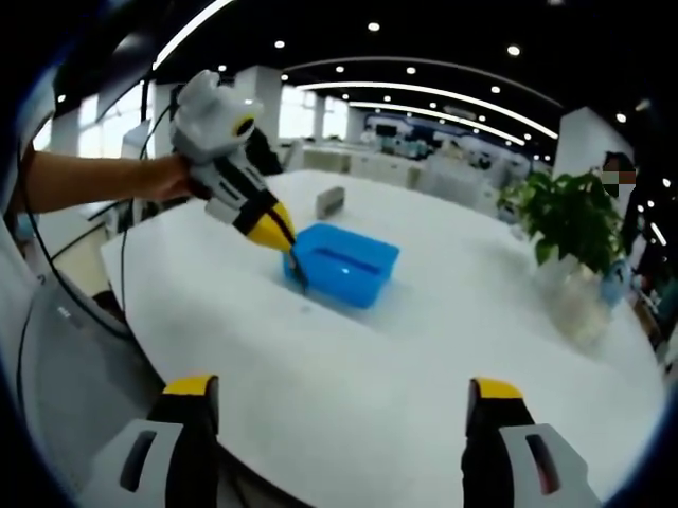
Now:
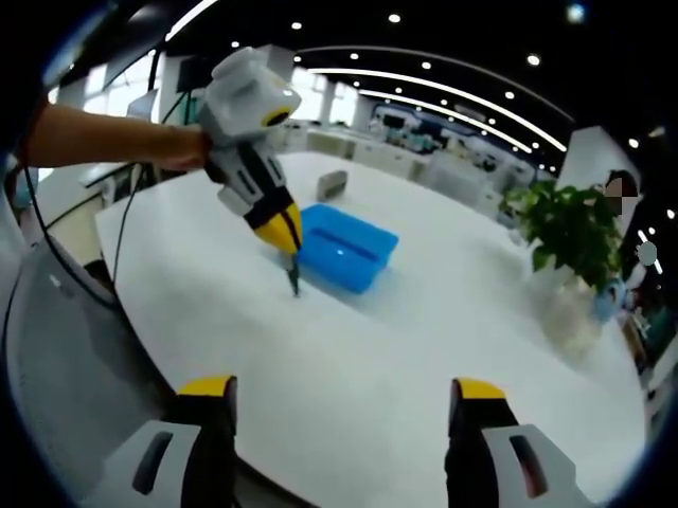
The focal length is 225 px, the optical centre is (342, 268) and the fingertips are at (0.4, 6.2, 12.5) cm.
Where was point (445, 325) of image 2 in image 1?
[453, 329]
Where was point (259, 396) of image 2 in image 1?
[269, 411]
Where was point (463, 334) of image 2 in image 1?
[472, 337]
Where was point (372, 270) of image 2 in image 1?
[376, 283]
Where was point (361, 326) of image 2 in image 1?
[368, 339]
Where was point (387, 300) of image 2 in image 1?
[393, 311]
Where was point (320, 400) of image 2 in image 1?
[331, 413]
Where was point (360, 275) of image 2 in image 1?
[365, 290]
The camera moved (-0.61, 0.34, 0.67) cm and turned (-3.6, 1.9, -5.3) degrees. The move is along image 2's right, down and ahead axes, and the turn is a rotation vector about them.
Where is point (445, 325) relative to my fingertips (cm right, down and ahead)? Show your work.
In image 1: (453, 329)
Lens distortion: too large to triangulate
Estimated depth ≈ 29.6 cm
Right of the camera ≈ 15.1 cm
Down from the camera ≈ 8.4 cm
From the fingertips = (right, down, depth) − fingertips = (15.1, 8.4, 29.6) − (0.4, 6.2, 12.5) = (14.7, 2.2, 17.1) cm
Is that point where the fingertips would close? no
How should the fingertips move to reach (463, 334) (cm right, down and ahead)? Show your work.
In image 1: (472, 337)
Lens distortion: too large to triangulate
Estimated depth ≈ 28.6 cm
Right of the camera ≈ 17.8 cm
Down from the camera ≈ 9.8 cm
From the fingertips = (right, down, depth) − fingertips = (17.8, 9.8, 28.6) − (0.4, 6.2, 12.5) = (17.4, 3.6, 16.1) cm
Is that point where the fingertips would close? no
